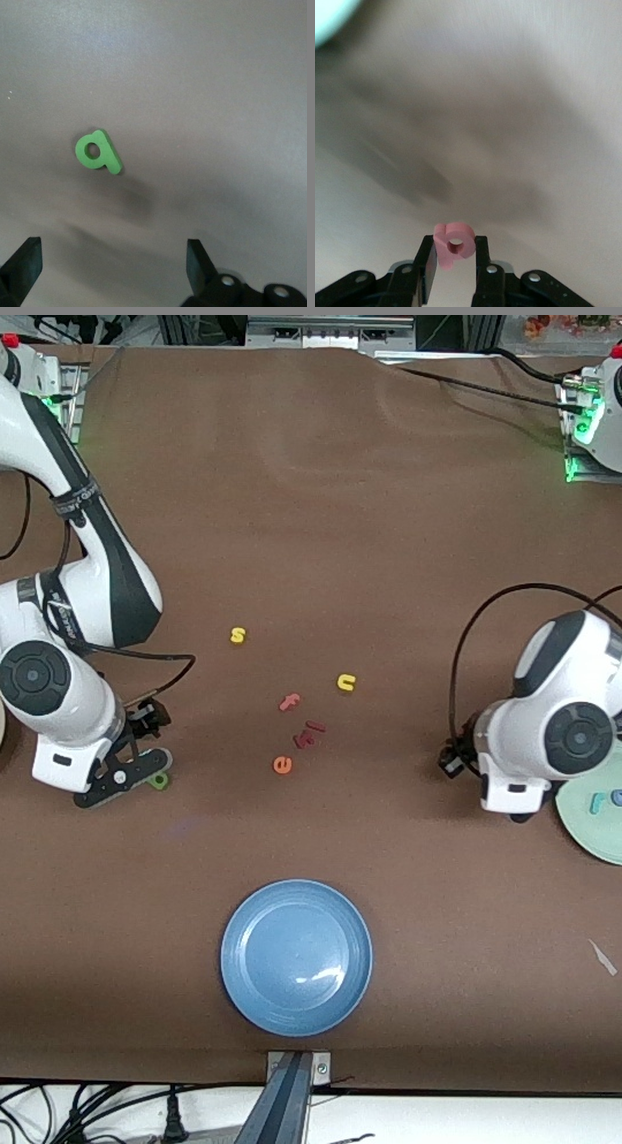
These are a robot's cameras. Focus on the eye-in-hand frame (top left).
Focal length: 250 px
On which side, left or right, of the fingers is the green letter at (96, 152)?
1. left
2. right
1

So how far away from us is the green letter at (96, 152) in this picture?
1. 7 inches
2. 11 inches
1

